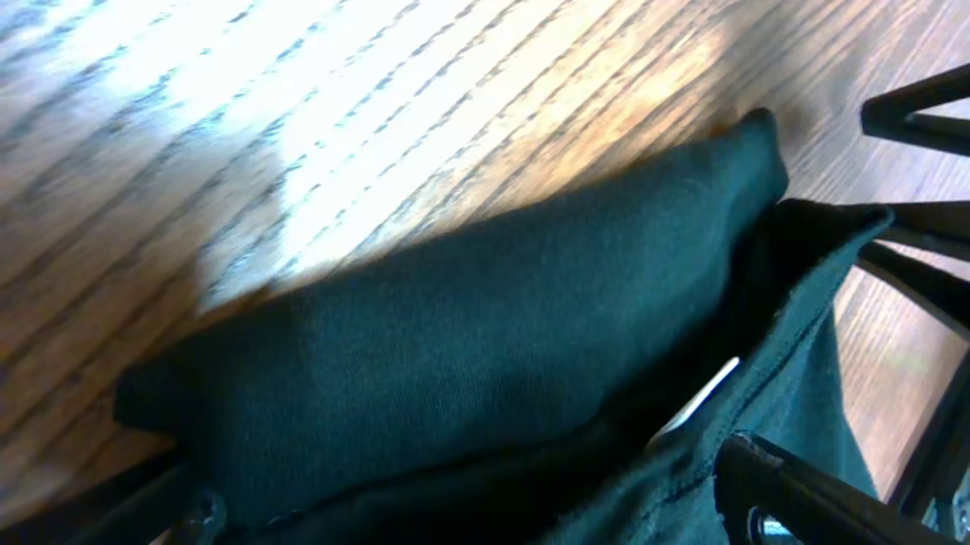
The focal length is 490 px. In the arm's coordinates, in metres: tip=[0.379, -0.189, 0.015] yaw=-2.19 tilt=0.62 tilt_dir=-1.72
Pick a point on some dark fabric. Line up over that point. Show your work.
Dark fabric: at (429, 403)
Where the gripper would land: (447, 417)
Offset right in the picture ≈ -0.004 m
Offset up in the picture ≈ 0.004 m
Picture right, in the arm's axes = (cos(yaw), sin(yaw)) = (cos(-2.19), sin(-2.19)) = (-0.580, -0.814)
Picture up, in the arm's axes = (-sin(yaw), cos(yaw)) = (0.814, -0.580)
Move = offset right × picture right + offset up × picture up = -0.004 × (-0.580, -0.814) + 0.004 × (0.814, -0.580) = (0.006, 0.001) m
Goal = tip + move = (0.379, -0.189) + (0.006, 0.001) = (0.385, -0.188) m
Length of the move = √(0.006² + 0.001²) = 0.006 m
Lined up before the move (within 0.02 m)? 0.006 < 0.02, so yes
